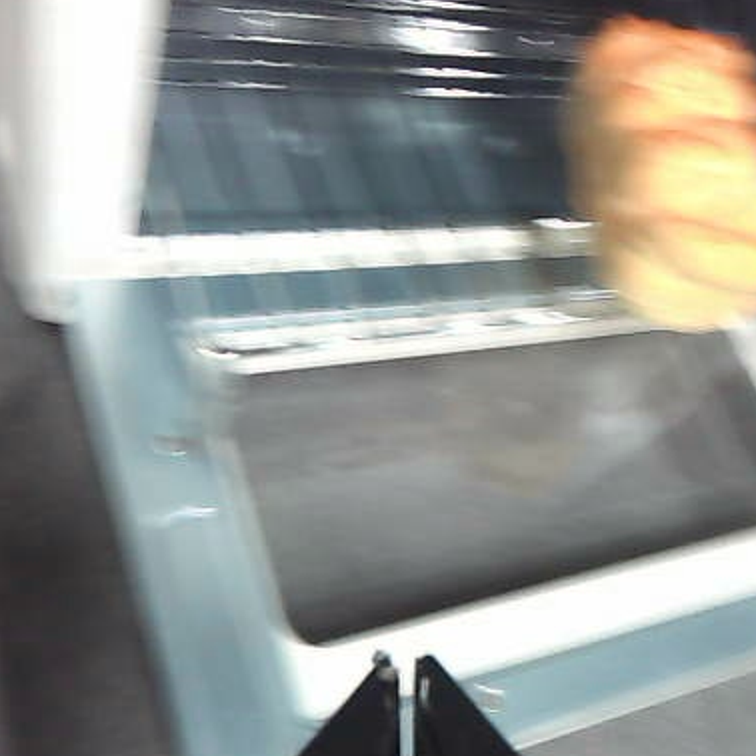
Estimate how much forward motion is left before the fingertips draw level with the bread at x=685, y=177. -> 178 millimetres
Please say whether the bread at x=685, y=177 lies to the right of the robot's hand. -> yep
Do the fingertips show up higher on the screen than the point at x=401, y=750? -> yep
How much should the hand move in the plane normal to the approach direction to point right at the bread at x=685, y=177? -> 85 millimetres to the right; 57 millimetres up
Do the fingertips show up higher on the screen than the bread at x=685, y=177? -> nope
